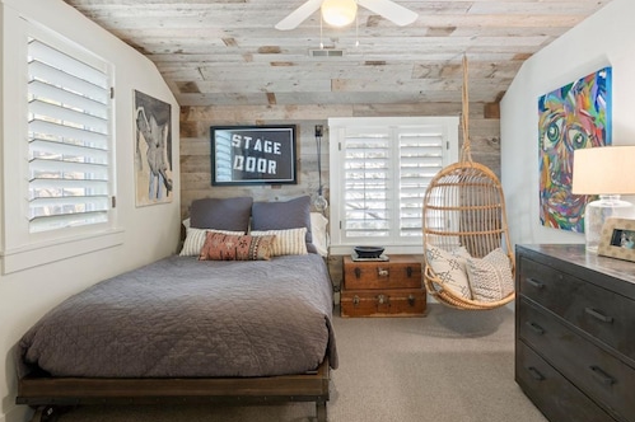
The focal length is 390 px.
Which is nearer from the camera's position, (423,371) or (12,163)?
(12,163)

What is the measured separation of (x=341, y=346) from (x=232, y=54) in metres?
2.57

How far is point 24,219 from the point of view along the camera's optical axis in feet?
7.12

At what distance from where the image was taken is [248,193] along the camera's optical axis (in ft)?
13.8

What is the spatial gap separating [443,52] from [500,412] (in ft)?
8.81

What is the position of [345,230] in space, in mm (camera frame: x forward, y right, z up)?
(4109, 303, -202)

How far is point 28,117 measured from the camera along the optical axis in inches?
85.8

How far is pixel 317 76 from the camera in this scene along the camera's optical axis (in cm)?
366

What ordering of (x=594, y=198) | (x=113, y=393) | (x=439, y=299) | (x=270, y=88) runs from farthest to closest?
(x=270, y=88) > (x=439, y=299) > (x=594, y=198) > (x=113, y=393)

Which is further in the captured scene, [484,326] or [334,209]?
[334,209]

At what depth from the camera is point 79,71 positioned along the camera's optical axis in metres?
2.58

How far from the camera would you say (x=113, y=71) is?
2.93 metres

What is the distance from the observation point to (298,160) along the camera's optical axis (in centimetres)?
413

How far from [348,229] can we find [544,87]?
222cm

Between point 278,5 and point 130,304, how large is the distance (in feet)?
6.64

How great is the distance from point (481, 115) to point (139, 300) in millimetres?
3600

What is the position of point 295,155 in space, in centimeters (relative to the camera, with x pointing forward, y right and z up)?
(411, -22, 59)

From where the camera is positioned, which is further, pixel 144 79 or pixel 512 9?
pixel 144 79

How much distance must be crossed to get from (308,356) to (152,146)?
2.43 metres

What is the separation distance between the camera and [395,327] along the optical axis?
135 inches

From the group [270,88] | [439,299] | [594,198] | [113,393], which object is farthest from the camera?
[270,88]

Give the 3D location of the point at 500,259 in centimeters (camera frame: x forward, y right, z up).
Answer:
(320, 153, -41)

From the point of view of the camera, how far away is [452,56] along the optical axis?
3280 millimetres
